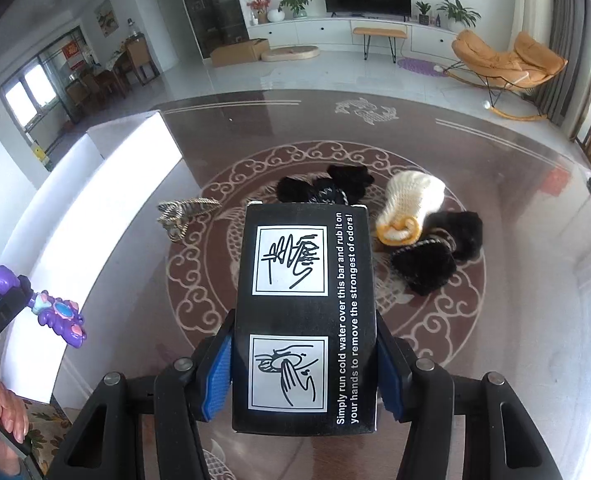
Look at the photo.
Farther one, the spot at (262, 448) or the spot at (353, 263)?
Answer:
the spot at (262, 448)
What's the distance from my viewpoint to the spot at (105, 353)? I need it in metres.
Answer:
0.226 m
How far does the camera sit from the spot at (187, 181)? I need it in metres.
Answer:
0.363 m
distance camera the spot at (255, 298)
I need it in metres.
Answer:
0.104 m
